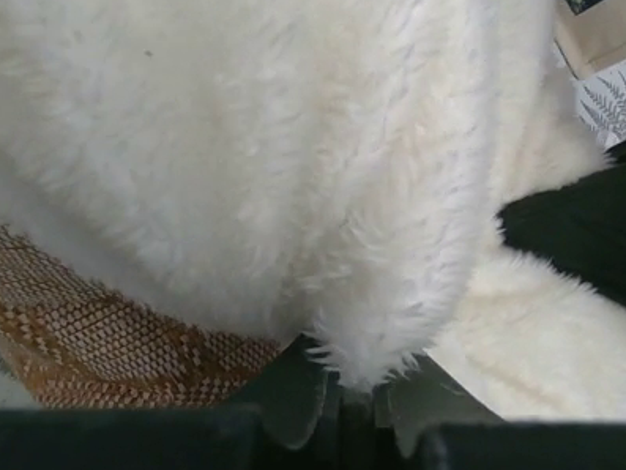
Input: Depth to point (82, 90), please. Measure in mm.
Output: Close to 119 millimeters.
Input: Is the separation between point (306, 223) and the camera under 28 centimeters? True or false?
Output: True
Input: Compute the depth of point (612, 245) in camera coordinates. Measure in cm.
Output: It's 21.2 centimeters away.
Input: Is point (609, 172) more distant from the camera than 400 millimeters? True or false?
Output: False
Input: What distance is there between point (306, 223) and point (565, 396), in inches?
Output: It comes to 5.6 inches.
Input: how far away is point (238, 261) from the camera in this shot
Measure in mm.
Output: 123 millimeters, roughly.
